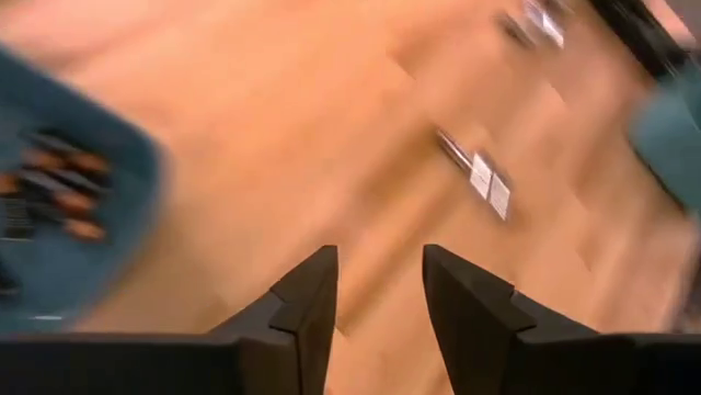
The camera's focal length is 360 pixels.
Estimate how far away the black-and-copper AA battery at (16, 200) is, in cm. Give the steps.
True span ≈ 4.2 cm
Opposite edges: (15, 179), (19, 239)
Apparent span = sqrt((19 - 15)^2 + (239 - 179)^2) = 60 px
Distance from the camera = focal length * true span / apparent span = 360 * 4.2 / 60 = 25.2 cm
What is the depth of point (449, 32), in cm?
43.2
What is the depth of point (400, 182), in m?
0.357
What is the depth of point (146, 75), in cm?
29.6
